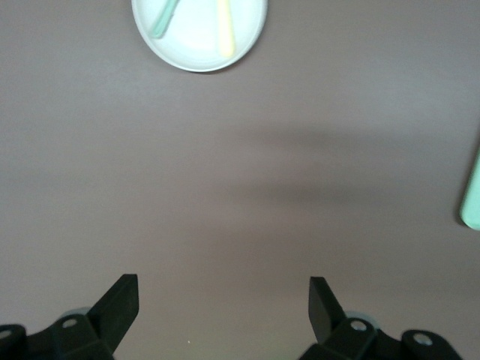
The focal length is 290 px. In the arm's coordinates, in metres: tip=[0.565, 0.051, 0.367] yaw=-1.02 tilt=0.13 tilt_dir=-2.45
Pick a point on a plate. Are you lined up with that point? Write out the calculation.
Plate: pixel (208, 34)
Going straight down, the gripper lands at: (232, 173)
Error right in the image ~ -0.031 m
Error up in the image ~ 0.232 m
Image right, in the arm's axes = (cos(yaw), sin(yaw)) = (cos(-1.02), sin(-1.02)) = (0.523, -0.852)
Image up, in the arm's axes = (-sin(yaw), cos(yaw)) = (0.852, 0.523)
Move = error right * image right + error up * image up = -0.031 * (0.523, -0.852) + 0.232 * (0.852, 0.523) = (0.181, 0.148) m
Target = tip + move = (0.565, 0.051) + (0.181, 0.148) = (0.746, 0.199) m
Distance to move = sqrt(0.181**2 + 0.148**2) = 0.234 m
Lined up (within 0.02 m)? 0.234 >= 0.02, so no
